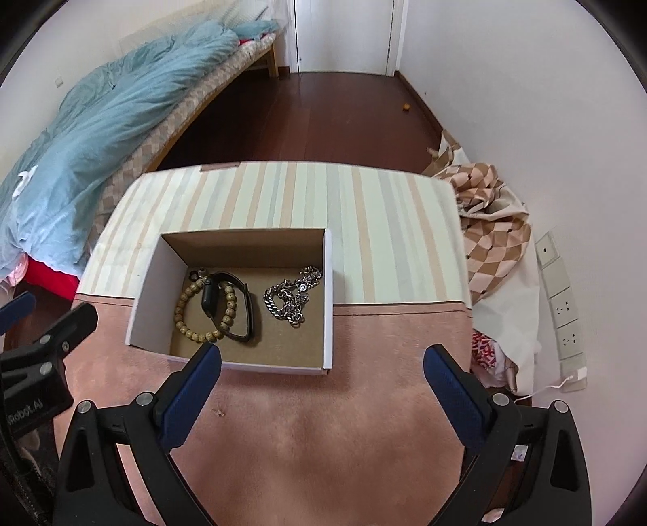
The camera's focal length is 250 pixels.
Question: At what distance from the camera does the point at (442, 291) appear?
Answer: About 26.5 cm.

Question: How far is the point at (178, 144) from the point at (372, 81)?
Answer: About 157.4 cm.

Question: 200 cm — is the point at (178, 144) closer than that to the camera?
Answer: Yes.

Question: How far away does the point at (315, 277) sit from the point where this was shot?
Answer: About 26.8 cm.

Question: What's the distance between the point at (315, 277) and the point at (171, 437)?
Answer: About 22.1 cm.

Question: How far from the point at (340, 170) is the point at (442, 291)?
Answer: About 22.7 cm.

